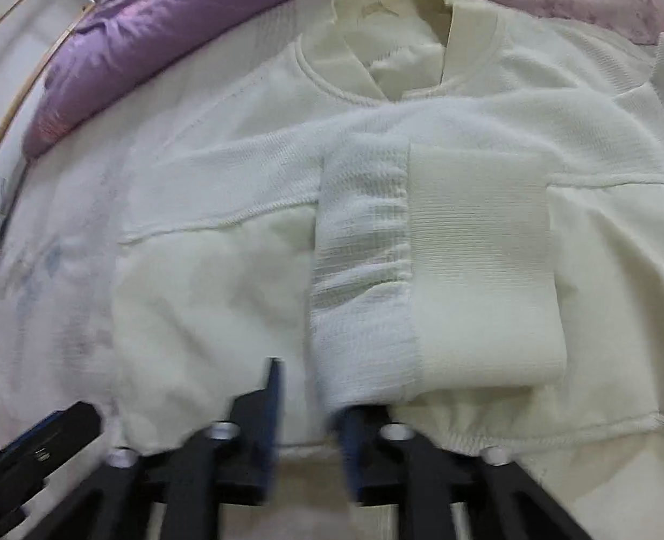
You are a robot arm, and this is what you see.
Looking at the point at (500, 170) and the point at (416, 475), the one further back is the point at (500, 170).
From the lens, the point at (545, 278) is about 10.2cm away.
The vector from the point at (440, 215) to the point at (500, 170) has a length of 3.1cm.
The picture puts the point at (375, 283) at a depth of 10.8cm.
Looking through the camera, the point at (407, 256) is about 10.8cm away.
